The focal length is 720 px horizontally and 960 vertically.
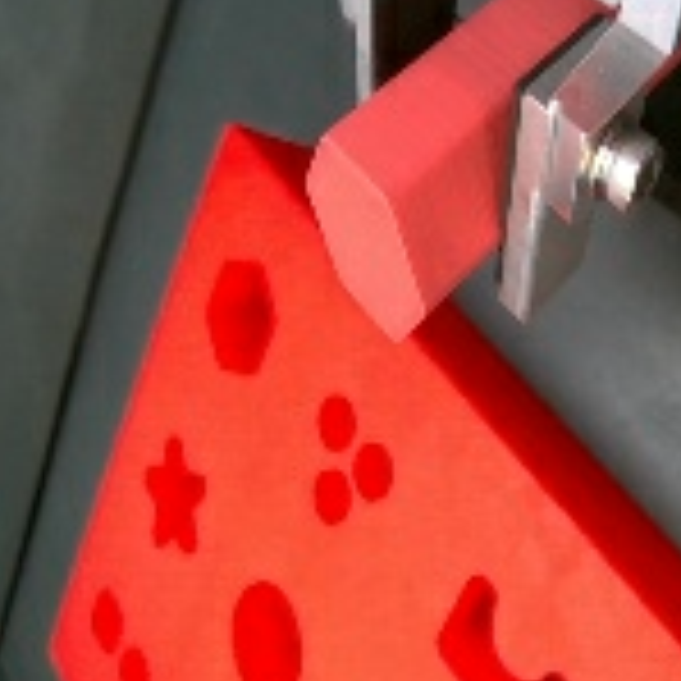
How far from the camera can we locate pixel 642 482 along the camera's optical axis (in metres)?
0.24

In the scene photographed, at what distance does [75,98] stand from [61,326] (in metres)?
0.10

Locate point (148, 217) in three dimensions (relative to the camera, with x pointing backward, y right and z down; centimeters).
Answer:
(-40.7, -10.4, -5.1)

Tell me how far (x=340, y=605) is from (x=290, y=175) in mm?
123

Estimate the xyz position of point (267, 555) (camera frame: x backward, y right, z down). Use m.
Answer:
(-0.280, -0.027, 0.062)

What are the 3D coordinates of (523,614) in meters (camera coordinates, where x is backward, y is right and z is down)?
(-0.211, 0.055, 0.062)

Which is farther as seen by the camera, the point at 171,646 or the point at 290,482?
the point at 171,646

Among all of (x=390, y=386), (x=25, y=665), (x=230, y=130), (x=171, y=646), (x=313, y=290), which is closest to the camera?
(x=390, y=386)

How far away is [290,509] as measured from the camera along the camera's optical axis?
27.2 centimetres

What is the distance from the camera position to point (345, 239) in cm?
13.8

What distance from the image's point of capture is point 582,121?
0.11 m

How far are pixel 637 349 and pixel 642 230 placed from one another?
0.101 ft

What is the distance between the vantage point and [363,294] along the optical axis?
0.14m

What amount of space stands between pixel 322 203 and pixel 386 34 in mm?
29

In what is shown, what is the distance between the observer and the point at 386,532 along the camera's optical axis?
0.798 feet

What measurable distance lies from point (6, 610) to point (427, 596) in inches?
14.97

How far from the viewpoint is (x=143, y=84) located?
15.57 inches

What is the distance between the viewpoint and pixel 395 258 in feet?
0.42

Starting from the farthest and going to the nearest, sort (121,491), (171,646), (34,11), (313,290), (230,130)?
(34,11) > (121,491) > (171,646) > (230,130) > (313,290)

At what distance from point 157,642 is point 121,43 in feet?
0.75

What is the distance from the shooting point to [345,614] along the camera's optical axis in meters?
0.26

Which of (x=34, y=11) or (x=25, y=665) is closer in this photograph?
(x=34, y=11)

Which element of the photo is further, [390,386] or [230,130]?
[230,130]
